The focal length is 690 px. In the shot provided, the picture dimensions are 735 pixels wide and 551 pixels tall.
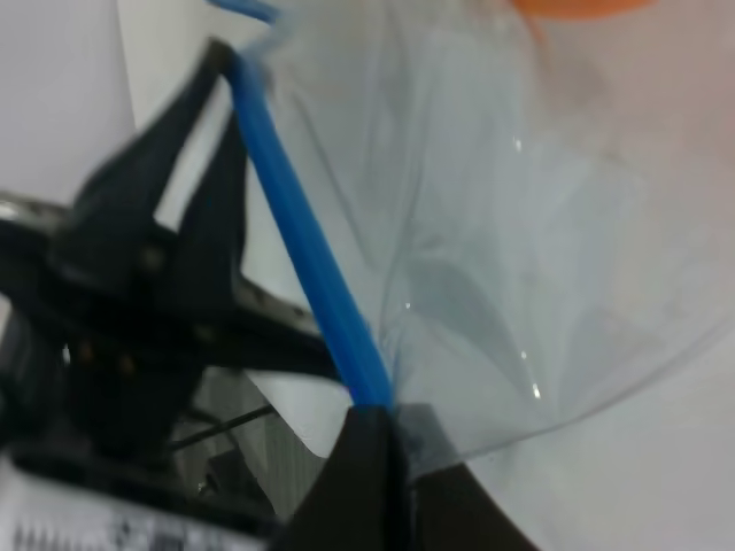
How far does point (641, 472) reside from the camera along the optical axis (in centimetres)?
26.1

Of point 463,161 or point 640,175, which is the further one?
point 463,161

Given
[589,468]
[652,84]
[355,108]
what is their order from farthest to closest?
[355,108]
[589,468]
[652,84]

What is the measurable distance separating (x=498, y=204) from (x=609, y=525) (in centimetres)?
13.7

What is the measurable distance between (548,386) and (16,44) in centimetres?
62.4

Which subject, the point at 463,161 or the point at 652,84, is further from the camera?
the point at 463,161

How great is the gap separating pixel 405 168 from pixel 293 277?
0.553 ft

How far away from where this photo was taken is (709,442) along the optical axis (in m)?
0.23

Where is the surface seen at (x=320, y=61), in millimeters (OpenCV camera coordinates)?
(-24, -122, 388)

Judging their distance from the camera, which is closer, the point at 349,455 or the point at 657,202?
the point at 349,455

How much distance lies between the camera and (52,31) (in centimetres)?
68.0

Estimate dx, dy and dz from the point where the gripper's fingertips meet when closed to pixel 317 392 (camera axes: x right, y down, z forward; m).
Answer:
(-0.038, 0.049, 0.373)

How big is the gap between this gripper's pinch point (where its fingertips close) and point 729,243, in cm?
14.6

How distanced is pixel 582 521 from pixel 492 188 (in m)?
0.14

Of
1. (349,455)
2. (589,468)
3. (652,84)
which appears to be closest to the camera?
(349,455)

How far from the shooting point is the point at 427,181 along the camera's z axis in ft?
1.08

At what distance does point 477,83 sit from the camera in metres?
0.29

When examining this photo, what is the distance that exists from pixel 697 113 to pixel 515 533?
0.17 metres

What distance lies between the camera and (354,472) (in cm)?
9.3

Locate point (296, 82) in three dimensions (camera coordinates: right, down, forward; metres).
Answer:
(-0.040, -0.117, 0.412)

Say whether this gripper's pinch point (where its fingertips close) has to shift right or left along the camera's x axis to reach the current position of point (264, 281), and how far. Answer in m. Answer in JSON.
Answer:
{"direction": "left", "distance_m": 0.082}

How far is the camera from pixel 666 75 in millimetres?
216

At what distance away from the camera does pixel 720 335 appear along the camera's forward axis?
0.726 ft

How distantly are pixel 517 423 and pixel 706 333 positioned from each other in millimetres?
108

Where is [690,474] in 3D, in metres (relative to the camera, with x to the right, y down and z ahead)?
(0.113, 0.068, 0.242)

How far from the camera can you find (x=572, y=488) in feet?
0.96

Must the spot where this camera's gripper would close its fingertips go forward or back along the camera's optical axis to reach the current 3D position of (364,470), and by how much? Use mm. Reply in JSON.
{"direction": "back", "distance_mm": 26}
